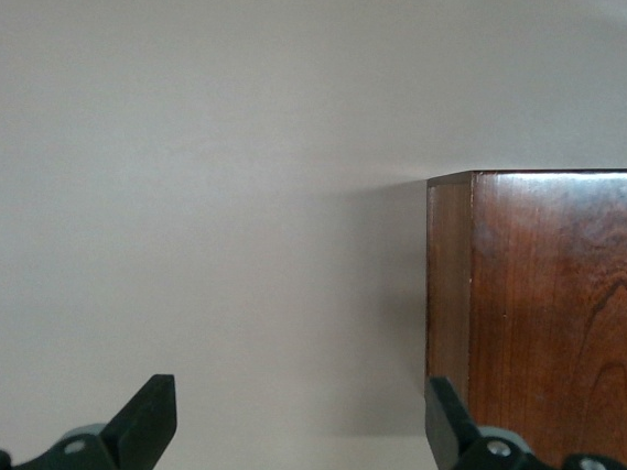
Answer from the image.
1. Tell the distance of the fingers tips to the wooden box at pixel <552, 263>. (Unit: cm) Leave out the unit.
36.8
